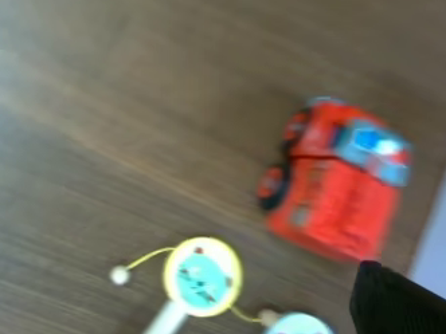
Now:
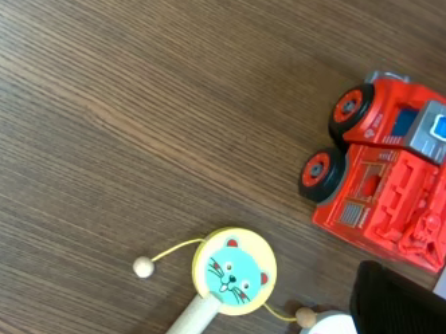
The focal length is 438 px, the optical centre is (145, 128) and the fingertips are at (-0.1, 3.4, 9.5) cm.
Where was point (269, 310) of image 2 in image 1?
[235, 312]
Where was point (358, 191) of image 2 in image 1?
[303, 198]
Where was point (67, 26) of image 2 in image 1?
[49, 64]
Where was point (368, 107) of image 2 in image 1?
[308, 126]
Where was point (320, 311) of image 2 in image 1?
[281, 312]
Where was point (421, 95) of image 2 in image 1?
[351, 115]
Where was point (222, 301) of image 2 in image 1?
[191, 303]
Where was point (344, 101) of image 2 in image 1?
[291, 123]
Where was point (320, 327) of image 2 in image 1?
[282, 327]
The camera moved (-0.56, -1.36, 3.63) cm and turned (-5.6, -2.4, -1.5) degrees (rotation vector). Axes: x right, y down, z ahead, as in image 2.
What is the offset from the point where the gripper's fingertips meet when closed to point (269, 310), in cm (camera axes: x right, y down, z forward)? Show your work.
Match in image 1: (235, 312)
Lens distortion: small
Corrected for the turn = (235, 312) rotated by (5.6, 2.4, 1.5) degrees = (247, 267)
Parallax in y = 267 - 310 = -43 px
Pixels from centre = 267 - 128 = 139 px
Depth = (focal length * move down - pixels from centre * move ahead) / parallax = (438 * (-1.36) - 139 * 3.63) / (-43) = (-595.68 - 504.57) / (-43) = -1100.25 / (-43) = 25.6 cm
Right of the camera = (x - centre x) * depth / focal length = (269 - 145) * 25.6 / 438 = 7.2 cm
Down from the camera = (y - centre y) * depth / focal length = (310 - 128) * 25.6 / 438 = 10.6 cm
Offset = (right, down, depth) - fingertips = (7.2, 10.6, 25.6) - (-0.1, 3.4, 9.5) = (7.3, 7.2, 16.1) cm
Would the fingertips close on that exact spot? no
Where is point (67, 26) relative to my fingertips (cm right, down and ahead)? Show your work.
Match in image 1: (49, 64)
Lens distortion: small
Corrected for the turn = (49, 64) rotated by (5.6, 2.4, 1.5) degrees = (69, 18)
Parallax in y = 18 - 26 = -8 px, too small to triangulate
Depth by eye ~ 25.4 cm
Right of the camera = (x - centre x) * depth / focal length = (67 - 145) * 25.4 / 438 = -4.5 cm
Down from the camera = (y - centre y) * depth / focal length = (26 - 128) * 25.4 / 438 = -5.9 cm
Offset = (right, down, depth) - fingertips = (-4.5, -5.9, 25.4) - (-0.1, 3.4, 9.5) = (-4.4, -9.3, 15.9) cm
Would the fingertips close on that exact spot? no
